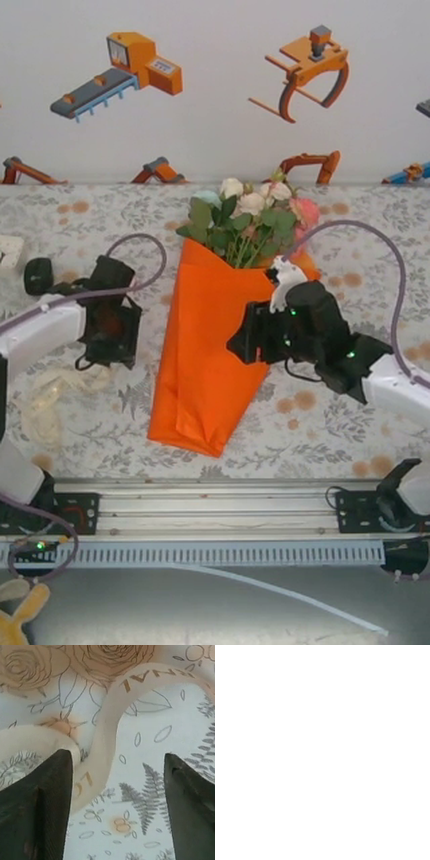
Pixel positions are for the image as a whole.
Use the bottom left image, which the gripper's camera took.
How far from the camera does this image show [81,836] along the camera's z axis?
0.738ft

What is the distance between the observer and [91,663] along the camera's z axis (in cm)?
14.7

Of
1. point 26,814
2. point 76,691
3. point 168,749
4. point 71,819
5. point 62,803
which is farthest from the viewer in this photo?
point 71,819

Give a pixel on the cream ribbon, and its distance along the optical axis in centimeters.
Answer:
(139, 679), 15.0 centimeters

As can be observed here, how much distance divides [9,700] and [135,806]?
9.9 centimetres

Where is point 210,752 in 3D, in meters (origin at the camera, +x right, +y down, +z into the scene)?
(0.056, 0.000, 0.181)

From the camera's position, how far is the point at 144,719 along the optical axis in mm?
167

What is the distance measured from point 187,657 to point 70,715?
0.063 meters

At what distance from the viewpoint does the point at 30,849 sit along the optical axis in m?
0.086

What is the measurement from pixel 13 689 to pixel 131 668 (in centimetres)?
5.7

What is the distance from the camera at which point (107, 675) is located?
0.151 metres

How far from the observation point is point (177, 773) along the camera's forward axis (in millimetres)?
117

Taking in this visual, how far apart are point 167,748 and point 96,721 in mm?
42

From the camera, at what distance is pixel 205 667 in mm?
149

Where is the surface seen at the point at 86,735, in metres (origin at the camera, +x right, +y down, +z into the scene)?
(-0.011, -0.009, 0.173)

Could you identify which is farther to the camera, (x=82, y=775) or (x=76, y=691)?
(x=82, y=775)

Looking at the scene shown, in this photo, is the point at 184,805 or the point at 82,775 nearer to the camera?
the point at 184,805

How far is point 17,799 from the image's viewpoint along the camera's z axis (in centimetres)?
9.3
